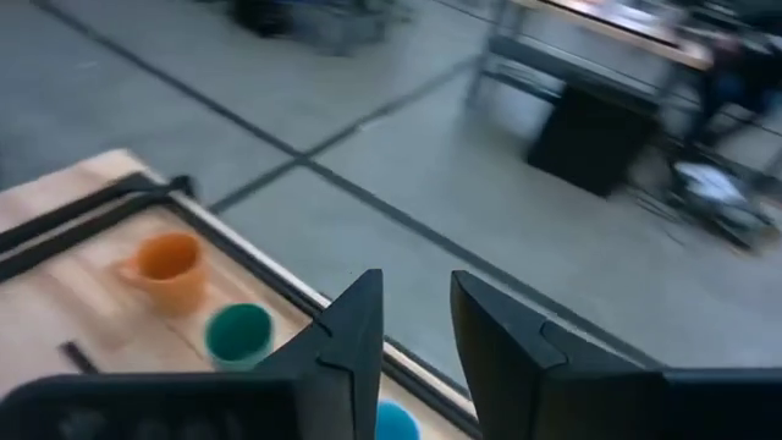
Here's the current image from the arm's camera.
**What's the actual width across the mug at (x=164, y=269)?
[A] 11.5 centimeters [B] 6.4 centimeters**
[A]

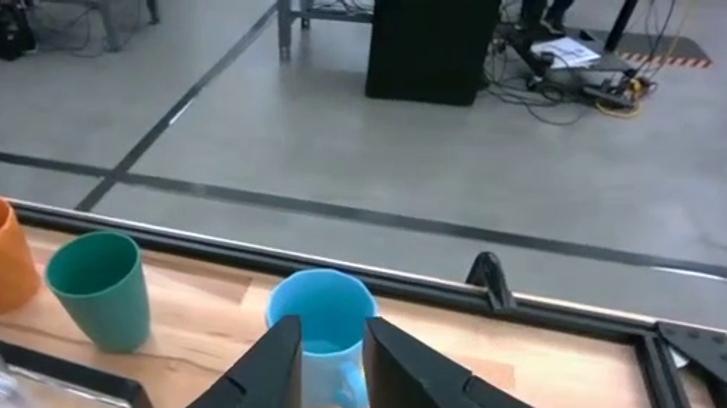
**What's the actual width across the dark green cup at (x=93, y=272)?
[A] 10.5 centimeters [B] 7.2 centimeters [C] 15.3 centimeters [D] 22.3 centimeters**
[B]

